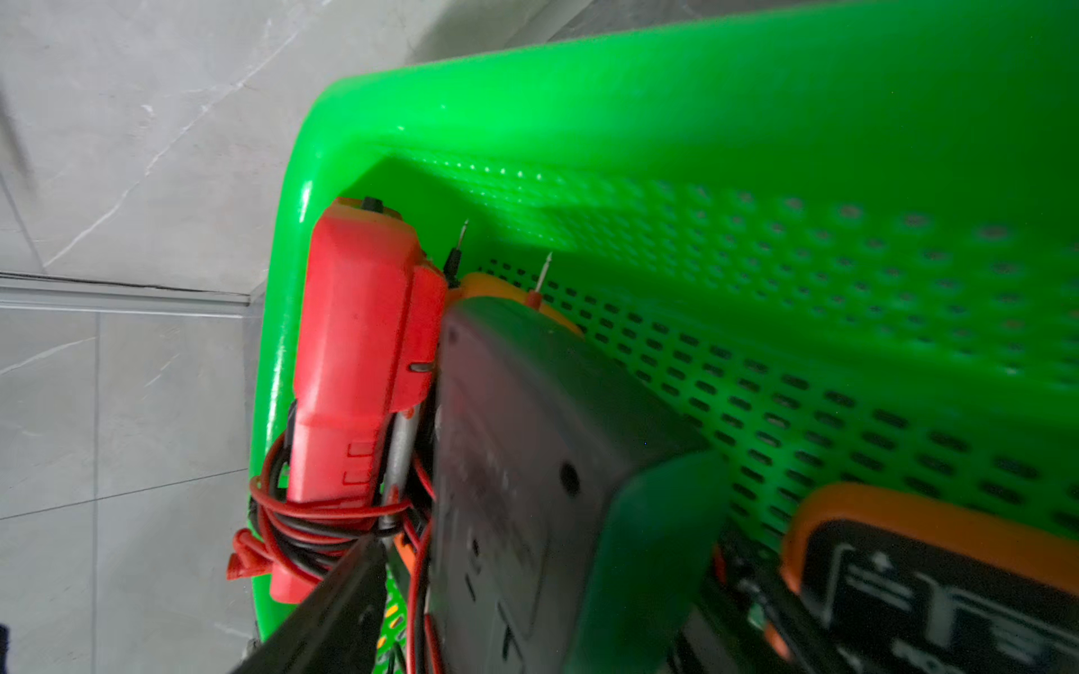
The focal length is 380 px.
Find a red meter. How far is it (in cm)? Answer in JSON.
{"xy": [376, 288], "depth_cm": 13.6}
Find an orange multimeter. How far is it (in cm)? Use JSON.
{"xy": [934, 588], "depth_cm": 8.0}
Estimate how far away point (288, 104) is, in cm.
25.9
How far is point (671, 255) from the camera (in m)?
0.110
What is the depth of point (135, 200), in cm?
36.3
